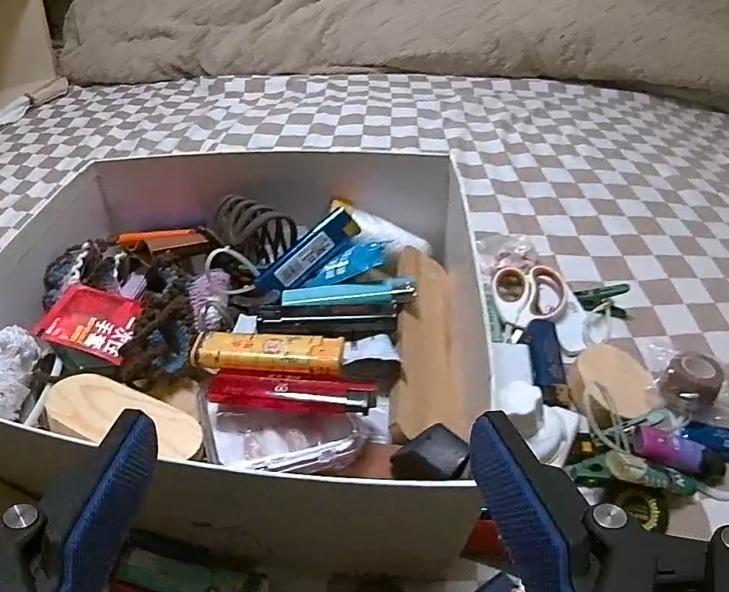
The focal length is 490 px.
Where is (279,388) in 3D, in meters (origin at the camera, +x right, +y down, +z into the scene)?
(-0.039, 0.043, 0.223)

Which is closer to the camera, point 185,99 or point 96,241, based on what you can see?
point 96,241

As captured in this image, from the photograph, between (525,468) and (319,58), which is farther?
(319,58)

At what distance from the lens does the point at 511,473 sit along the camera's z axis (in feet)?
0.29

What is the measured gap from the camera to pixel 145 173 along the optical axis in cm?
37.2

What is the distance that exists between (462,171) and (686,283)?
0.29 m

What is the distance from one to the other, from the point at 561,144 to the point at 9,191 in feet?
2.64

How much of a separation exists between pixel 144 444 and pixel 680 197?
66.0cm

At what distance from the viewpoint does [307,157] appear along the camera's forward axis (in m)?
0.36

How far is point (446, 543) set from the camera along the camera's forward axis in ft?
0.62

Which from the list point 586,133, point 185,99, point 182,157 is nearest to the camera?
point 182,157

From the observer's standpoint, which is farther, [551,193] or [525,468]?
[551,193]

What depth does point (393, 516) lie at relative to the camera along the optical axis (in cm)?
17.0

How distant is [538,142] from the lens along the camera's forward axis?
2.133 feet

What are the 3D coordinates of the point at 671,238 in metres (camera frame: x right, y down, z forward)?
(0.345, -0.062, 0.465)

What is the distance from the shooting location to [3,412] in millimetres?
221

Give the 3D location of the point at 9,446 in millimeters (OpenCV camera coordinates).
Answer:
(-168, 74, 180)

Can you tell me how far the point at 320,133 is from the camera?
65.5 centimetres

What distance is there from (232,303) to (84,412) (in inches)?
4.77

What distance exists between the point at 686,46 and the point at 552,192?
2.130 feet

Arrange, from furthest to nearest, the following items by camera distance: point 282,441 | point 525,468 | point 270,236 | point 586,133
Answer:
1. point 586,133
2. point 270,236
3. point 282,441
4. point 525,468

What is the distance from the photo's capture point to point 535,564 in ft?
0.24

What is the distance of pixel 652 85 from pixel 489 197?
25.07 inches
